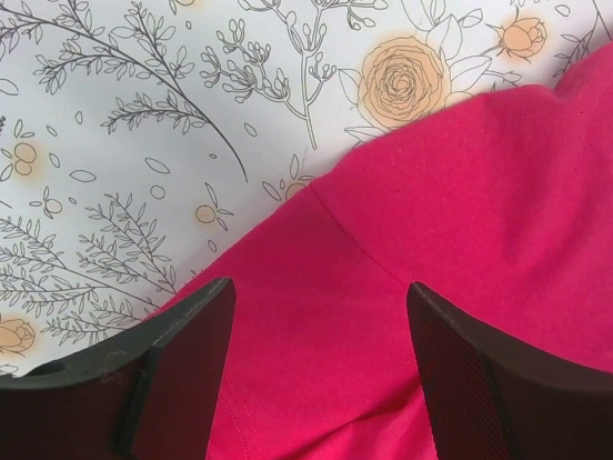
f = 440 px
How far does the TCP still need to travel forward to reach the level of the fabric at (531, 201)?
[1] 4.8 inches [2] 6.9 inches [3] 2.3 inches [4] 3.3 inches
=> 3
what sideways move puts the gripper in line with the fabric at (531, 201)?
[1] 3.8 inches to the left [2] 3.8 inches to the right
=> 2
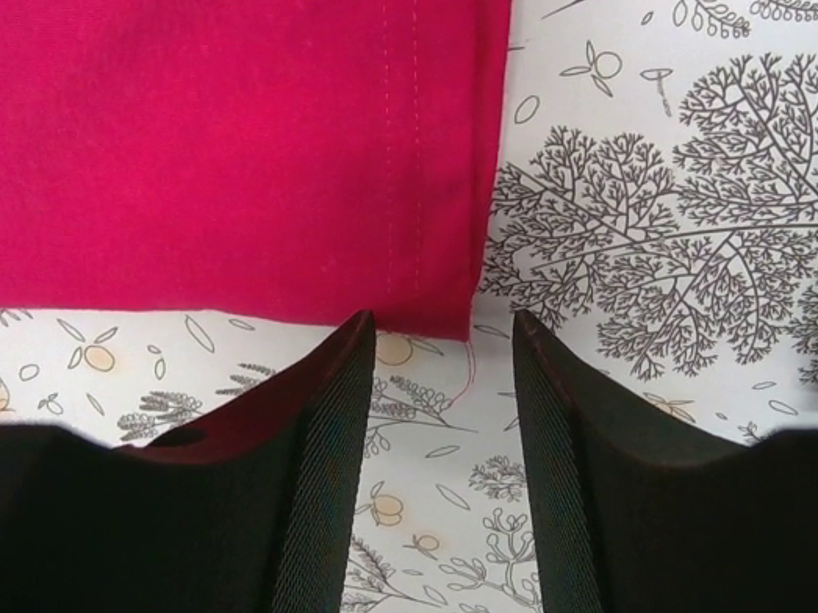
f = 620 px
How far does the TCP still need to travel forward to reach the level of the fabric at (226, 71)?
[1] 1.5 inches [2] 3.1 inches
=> 1
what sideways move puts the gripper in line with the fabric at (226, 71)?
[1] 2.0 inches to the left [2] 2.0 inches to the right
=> 1
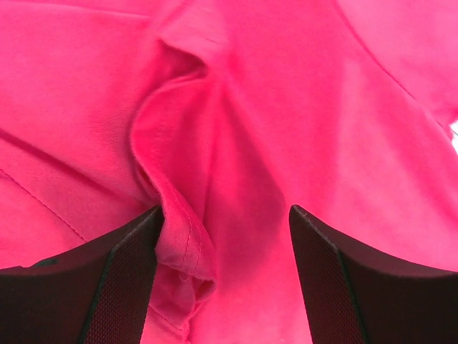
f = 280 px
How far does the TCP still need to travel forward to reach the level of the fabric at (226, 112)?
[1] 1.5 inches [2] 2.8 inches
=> 1
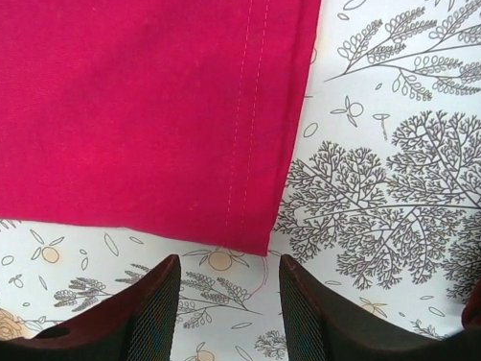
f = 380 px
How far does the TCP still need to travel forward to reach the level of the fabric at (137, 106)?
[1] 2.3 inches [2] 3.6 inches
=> 1
